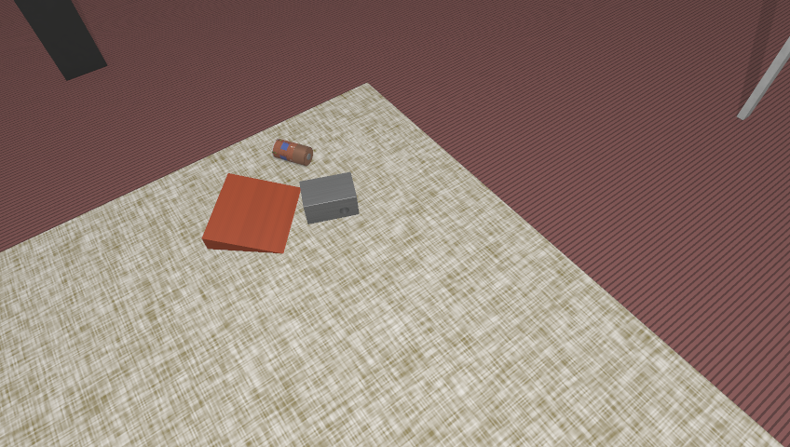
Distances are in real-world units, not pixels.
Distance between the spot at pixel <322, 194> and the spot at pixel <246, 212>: 12.5 cm
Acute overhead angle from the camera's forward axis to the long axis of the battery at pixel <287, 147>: 66 degrees
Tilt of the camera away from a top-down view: 38 degrees
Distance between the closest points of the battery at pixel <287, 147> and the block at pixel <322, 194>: 6.5 cm
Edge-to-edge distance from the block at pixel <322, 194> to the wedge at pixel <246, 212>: 0.9 cm
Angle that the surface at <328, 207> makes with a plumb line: 1 degree
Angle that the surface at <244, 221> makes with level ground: 13 degrees
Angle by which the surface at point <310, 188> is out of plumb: 90 degrees
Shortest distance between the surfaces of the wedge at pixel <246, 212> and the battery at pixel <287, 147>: 4.2 cm
